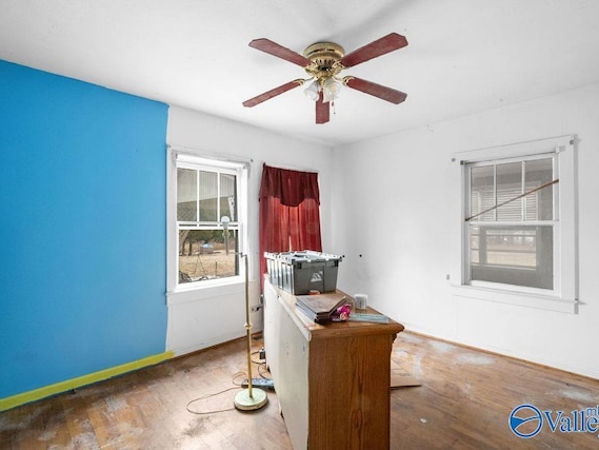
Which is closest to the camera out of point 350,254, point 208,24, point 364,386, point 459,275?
point 364,386

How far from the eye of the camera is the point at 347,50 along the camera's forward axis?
214 centimetres

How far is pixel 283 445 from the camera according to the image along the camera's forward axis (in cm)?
189

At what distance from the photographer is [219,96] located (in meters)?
2.91

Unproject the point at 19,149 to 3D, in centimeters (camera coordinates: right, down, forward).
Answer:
(-213, -58, 233)

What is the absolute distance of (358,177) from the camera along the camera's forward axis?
4502 millimetres

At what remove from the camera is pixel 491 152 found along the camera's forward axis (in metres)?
3.25

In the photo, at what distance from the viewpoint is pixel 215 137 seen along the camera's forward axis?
3.46 metres

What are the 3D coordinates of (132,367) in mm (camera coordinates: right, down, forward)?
(-1552, 1318, 2827)

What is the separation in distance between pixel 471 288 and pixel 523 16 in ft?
8.38

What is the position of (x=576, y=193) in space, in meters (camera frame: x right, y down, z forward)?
(2.52, -0.29, 2.77)

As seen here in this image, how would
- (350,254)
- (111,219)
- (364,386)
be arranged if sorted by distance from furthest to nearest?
(350,254), (111,219), (364,386)

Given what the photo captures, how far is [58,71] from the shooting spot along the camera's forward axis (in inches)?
95.7

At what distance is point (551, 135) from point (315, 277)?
2.69 m

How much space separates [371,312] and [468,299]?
7.22ft

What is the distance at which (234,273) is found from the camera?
3828mm

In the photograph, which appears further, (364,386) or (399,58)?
(399,58)

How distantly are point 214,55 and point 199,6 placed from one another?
0.49 m

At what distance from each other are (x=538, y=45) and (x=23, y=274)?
4096 millimetres

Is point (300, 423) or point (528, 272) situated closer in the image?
point (300, 423)

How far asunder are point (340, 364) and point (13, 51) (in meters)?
3.01

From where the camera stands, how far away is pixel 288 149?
425 centimetres

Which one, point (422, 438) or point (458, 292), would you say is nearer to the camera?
point (422, 438)
